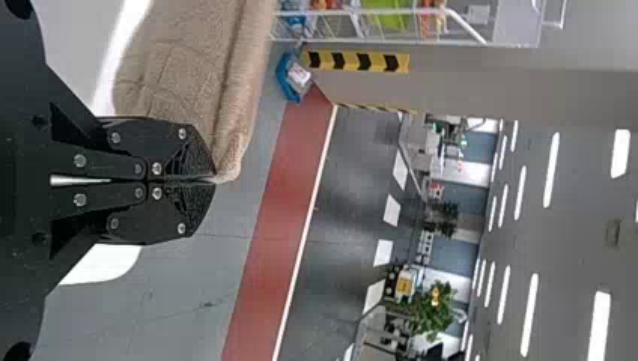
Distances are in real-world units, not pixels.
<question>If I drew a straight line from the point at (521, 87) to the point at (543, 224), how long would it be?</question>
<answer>About 4.48m, straight-line.</answer>
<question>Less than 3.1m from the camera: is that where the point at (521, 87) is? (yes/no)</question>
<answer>Yes</answer>
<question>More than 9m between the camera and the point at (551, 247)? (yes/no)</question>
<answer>No</answer>
